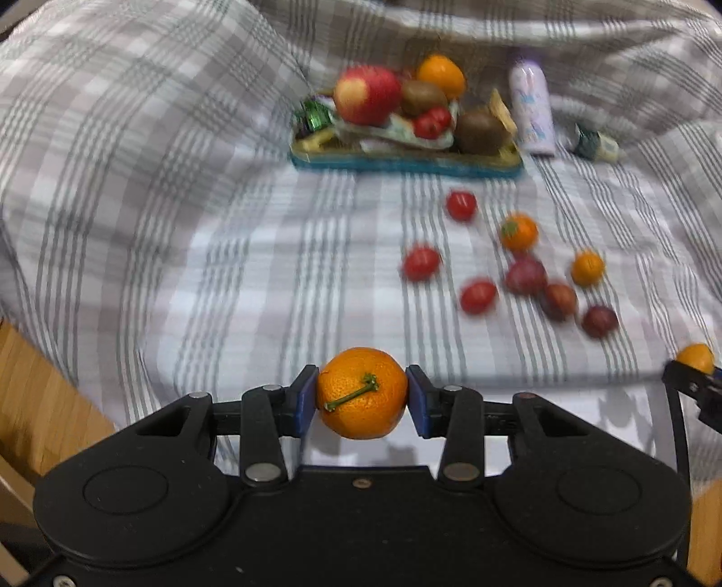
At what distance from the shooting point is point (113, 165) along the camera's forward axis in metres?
0.234

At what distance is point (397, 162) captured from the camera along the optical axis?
38.3 cm

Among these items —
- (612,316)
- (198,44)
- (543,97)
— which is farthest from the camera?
(543,97)

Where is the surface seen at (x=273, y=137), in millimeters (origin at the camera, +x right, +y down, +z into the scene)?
(-120, -211, 402)

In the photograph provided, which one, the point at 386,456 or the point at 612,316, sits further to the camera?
the point at 612,316

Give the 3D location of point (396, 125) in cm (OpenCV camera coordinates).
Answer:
(4.1, -21.6, 38.6)

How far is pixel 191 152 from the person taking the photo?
303mm

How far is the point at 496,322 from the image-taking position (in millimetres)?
285

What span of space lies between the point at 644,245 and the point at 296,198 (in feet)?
1.541

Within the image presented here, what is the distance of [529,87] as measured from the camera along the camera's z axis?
0.407 m

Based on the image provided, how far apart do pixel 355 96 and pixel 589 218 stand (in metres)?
0.340

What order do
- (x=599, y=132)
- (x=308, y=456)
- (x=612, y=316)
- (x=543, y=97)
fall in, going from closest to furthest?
1. (x=308, y=456)
2. (x=612, y=316)
3. (x=543, y=97)
4. (x=599, y=132)

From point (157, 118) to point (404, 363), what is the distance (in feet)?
1.123

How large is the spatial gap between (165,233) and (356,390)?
0.970 ft

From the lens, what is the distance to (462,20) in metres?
0.371

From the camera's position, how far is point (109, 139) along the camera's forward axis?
0.224 metres

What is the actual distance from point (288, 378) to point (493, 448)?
16.6 centimetres

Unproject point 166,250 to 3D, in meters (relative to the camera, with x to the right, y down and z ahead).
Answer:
(-0.213, -0.048, 0.316)

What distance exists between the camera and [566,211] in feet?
1.245

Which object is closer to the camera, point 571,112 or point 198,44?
point 198,44

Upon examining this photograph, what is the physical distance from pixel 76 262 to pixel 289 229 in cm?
21.8

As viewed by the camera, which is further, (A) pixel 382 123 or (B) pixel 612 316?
(A) pixel 382 123

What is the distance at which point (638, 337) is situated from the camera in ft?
0.898
